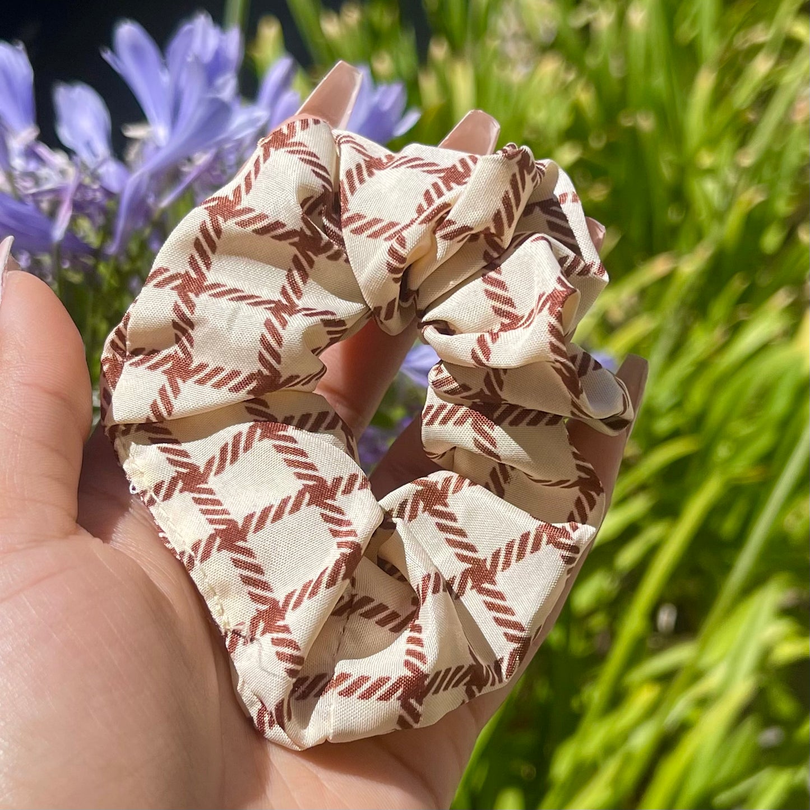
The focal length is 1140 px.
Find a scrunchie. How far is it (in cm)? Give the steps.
Position in the image: (291, 458)
Edge pixels: (354, 735), (378, 147)
Apparent span = sqrt((378 - 354)^2 + (735 - 147)^2) = 588 px
Actual span: about 12.4 cm
Distance = focal length * actual span / apparent span = 1140 * 12.4 / 588 = 24.0 cm
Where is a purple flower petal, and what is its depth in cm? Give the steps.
Position in the image: (178, 148)
Edge pixels: (110, 249), (209, 96)
Apparent span = sqrt((209 - 110)^2 + (249 - 96)^2) = 182 px
Actual span: about 3.6 cm
Distance = focal length * actual span / apparent span = 1140 * 3.6 / 182 = 22.5 cm
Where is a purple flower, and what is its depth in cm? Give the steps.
Position in the image: (173, 103)
Edge pixels: (118, 250), (201, 14)
Apparent span = sqrt((201 - 118)^2 + (250 - 14)^2) = 250 px
Actual span: about 5.0 cm
Distance = focal length * actual span / apparent span = 1140 * 5.0 / 250 = 22.8 cm
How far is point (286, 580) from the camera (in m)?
0.232
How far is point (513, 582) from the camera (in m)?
0.246
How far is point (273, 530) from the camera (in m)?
0.233
